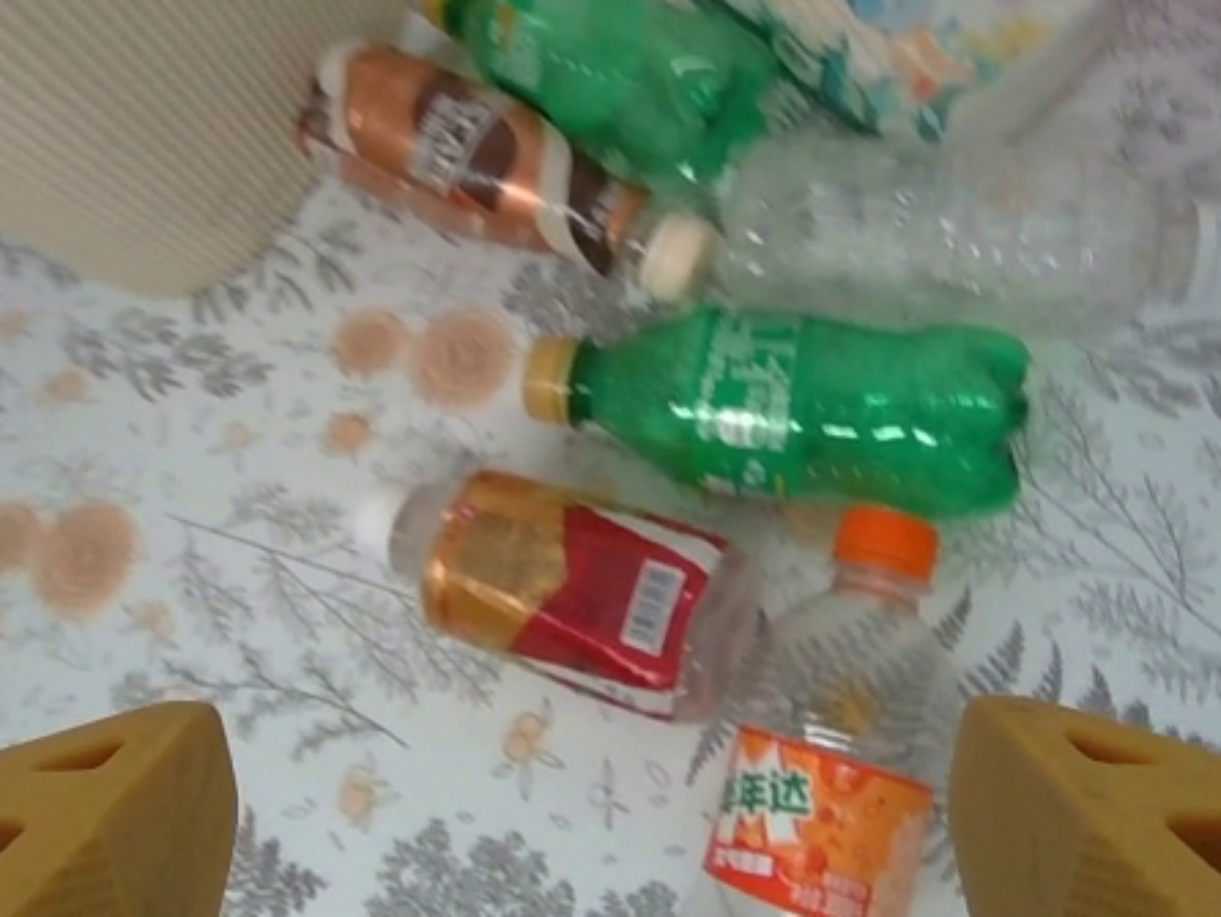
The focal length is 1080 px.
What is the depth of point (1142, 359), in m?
0.361
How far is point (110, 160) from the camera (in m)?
0.366
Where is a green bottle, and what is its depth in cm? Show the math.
Position in the image: (798, 406)
Edges: (523, 393), (1020, 428)
Apparent size = √((1020 − 523)² + (428 − 393)²) = 498 px
Physical size ≈ 15.7 cm
Distance = focal length × physical size / apparent size = 1080 × 15.7 / 498 = 34.0 cm
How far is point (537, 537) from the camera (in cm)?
32.9
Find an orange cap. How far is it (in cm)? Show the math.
Position in the image: (891, 540)
Edges: (841, 528), (936, 554)
Apparent size = √((936 − 841)² + (554 − 528)²) = 98 px
Physical size ≈ 2.9 cm
Distance = focal length × physical size / apparent size = 1080 × 2.9 / 98 = 32.0 cm
